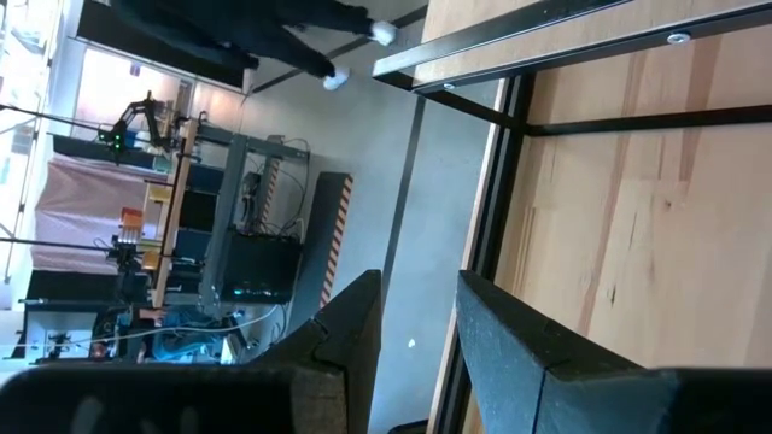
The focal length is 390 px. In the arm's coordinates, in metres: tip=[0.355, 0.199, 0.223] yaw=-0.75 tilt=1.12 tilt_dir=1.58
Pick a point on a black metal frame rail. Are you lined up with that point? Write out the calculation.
Black metal frame rail: at (741, 115)
Going straight down, the gripper lands at: (724, 329)
Offset right in the picture ≈ 0.042 m
Offset up in the picture ≈ 0.125 m
Picture right, in the arm's axes = (cos(yaw), sin(yaw)) = (cos(-0.75), sin(-0.75)) = (0.732, -0.682)
Picture up, in the arm's axes = (-sin(yaw), cos(yaw)) = (0.682, 0.732)
Move = offset right × picture right + offset up × picture up = 0.042 × (0.732, -0.682) + 0.125 × (0.682, 0.732) = (0.116, 0.063) m
Target = tip + move = (0.355, 0.199) + (0.116, 0.063) = (0.471, 0.262) m
Length of the move = √(0.116² + 0.063²) = 0.132 m
Lined up (within 0.02 m)? 0.132 ≥ 0.02, so no
